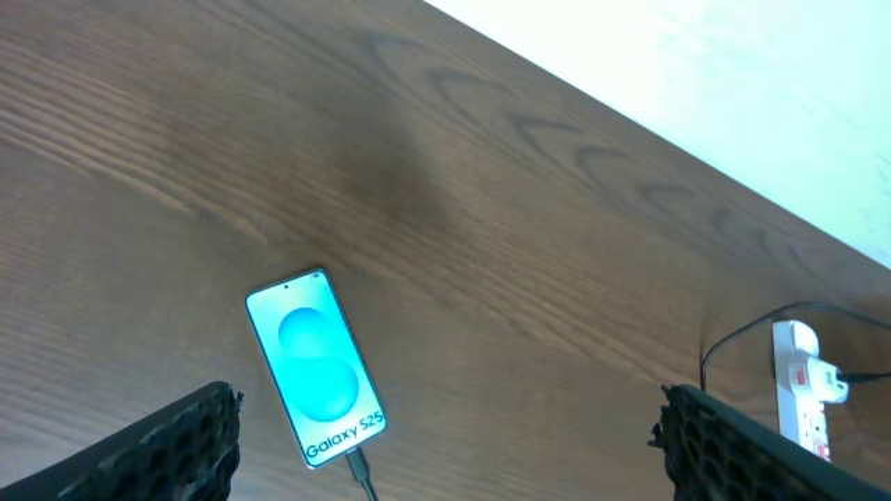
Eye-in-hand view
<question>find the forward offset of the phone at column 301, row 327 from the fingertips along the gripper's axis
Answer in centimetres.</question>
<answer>23.1 centimetres along the approach axis.</answer>
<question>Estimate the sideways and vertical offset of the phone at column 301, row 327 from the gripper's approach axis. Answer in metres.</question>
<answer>The in-plane displacement from the gripper axis to the phone at column 301, row 327 amounts to 0.120 metres left and 0.145 metres down.</answer>
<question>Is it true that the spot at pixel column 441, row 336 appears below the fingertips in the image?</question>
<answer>No.</answer>
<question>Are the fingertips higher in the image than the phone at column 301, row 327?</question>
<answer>No.</answer>
